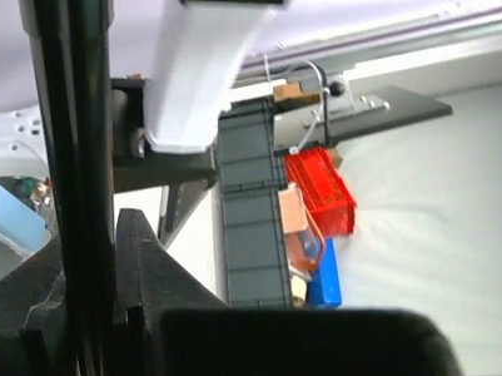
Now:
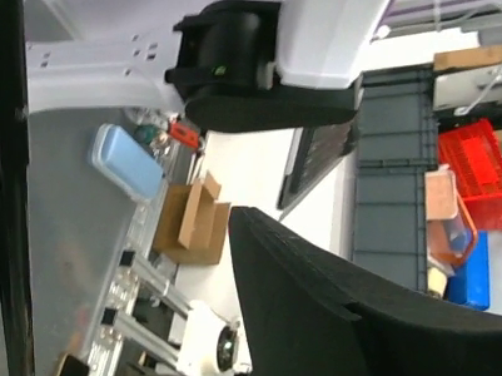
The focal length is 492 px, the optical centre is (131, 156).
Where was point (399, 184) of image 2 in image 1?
[258, 204]
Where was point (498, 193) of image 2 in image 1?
[336, 203]
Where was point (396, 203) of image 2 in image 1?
[257, 222]
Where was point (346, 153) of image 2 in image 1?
[210, 186]
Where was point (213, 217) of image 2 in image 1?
hidden
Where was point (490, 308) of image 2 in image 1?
[341, 304]
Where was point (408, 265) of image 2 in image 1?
[274, 276]
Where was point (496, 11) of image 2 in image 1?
[308, 67]
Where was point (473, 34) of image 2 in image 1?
[295, 84]
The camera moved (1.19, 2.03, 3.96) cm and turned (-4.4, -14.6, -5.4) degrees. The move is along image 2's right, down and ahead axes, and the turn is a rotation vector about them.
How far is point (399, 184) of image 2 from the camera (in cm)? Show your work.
In image 1: (258, 204)
Lens distortion: small
With the camera's turn undone = (258, 204) rotated by (4.4, 14.6, 5.4) degrees = (399, 188)
Parallax in y = 188 − 184 = 4 px, too small to triangulate
Estimated depth ≈ 221.5 cm
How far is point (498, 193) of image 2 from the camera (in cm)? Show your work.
In image 1: (336, 203)
Lens distortion: too large to triangulate
Estimated depth ≈ 206.4 cm
